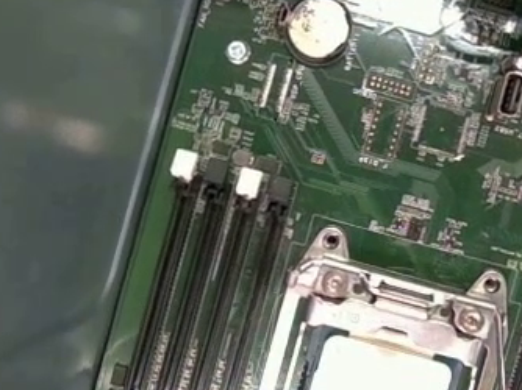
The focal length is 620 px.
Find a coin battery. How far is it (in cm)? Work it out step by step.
Location: (316, 28)
Opposite edges: (288, 39), (349, 18)
Apparent span = √((349 - 288)² + (39 - 18)²) = 65 px
Physical span ≈ 2.1 cm
Depth = focal length × physical span / apparent span = 620 × 2.1 / 65 = 20.0 cm
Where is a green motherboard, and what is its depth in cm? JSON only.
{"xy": [477, 119], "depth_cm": 20.7}
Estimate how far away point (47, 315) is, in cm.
15.8
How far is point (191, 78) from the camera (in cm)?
20.5
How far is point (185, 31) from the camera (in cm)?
20.0
